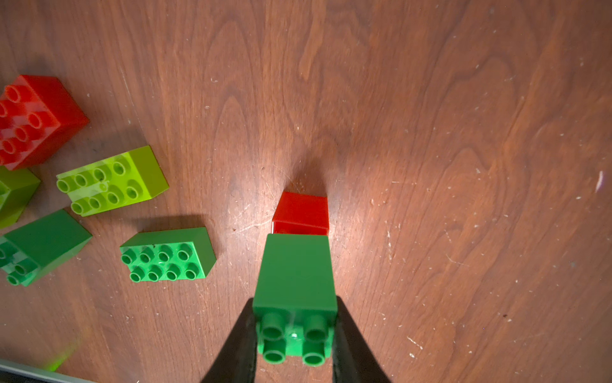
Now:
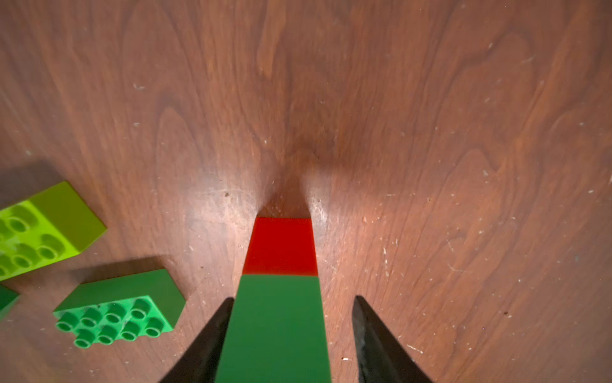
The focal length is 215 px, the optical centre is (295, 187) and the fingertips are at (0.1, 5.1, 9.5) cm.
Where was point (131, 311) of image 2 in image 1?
[178, 252]
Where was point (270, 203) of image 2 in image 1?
[295, 179]
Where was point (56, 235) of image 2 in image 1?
[139, 181]
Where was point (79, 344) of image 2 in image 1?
[133, 277]
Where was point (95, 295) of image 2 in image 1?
[150, 239]
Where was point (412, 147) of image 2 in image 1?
[414, 142]
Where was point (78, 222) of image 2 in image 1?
[153, 175]
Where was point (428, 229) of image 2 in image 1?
[428, 218]
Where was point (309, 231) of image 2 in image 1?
[325, 206]
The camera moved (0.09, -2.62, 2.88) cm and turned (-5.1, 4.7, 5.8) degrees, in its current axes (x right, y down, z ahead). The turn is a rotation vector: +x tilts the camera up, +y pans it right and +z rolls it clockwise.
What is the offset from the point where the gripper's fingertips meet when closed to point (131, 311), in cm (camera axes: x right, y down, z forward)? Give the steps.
Same point in image 1: (178, 252)
Lens distortion: small
With the camera's turn undone = (178, 252) rotated by (5.1, -4.7, -5.8) degrees = (164, 247)
Parallax in y = 247 - 311 = -64 px
Pixels from centre = 247 - 187 = 60 px
Depth = (focal length * move down - pixels from centre * move ahead) / parallax = (215 * (-2.62) - 60 * 2.88) / (-64) = (-563.3 - 172.8) / (-64) = -736.1 / (-64) = 11.5 cm
Right of the camera ~ -8.8 cm
Down from the camera ~ 6.2 cm
Offset = (right, down, depth) - fingertips = (-8.8, 6.2, 11.5) - (0.1, 5.1, 9.5) = (-8.9, 1.1, 2.0) cm
Is that point where the fingertips would close? no
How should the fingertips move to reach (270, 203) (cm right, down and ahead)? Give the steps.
Same point in image 1: (295, 179)
Lens distortion: small
With the camera's turn undone = (295, 179) rotated by (5.1, -4.7, -5.8) degrees = (275, 161)
Parallax in y = 161 - 203 = -42 px
Pixels from centre = 161 - 187 = -26 px
Depth = (focal length * move down - pixels from centre * move ahead) / parallax = (215 * (-2.62) - (-26) * 2.88) / (-42) = (-563.3 - (-74.88)) / (-42) = -488.42 / (-42) = 11.6 cm
Right of the camera = (x - centre x) * depth / focal length = (270 - 295) * 11.6 / 215 = -1.3 cm
Down from the camera = (y - centre y) * depth / focal length = (203 - 187) * 11.6 / 215 = 0.9 cm
Offset = (right, down, depth) - fingertips = (-1.3, 0.9, 11.6) - (0.1, 5.1, 9.5) = (-1.4, -4.2, 2.1) cm
Is that point where the fingertips would close? no
